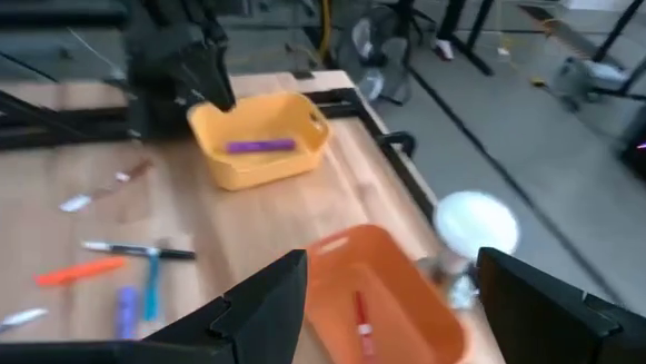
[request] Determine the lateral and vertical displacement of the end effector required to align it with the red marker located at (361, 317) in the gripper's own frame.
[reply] Needs 1cm to the left and 25cm down to point at the red marker located at (361, 317).
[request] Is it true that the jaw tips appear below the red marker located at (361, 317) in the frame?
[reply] No.
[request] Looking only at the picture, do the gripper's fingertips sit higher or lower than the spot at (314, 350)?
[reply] In the picture, the gripper's fingertips appear higher than the spot at (314, 350).
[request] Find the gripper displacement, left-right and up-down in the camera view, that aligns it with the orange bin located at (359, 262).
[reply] Move 2cm to the left and 21cm down.
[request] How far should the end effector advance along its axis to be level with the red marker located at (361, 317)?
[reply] Around 29cm to go.
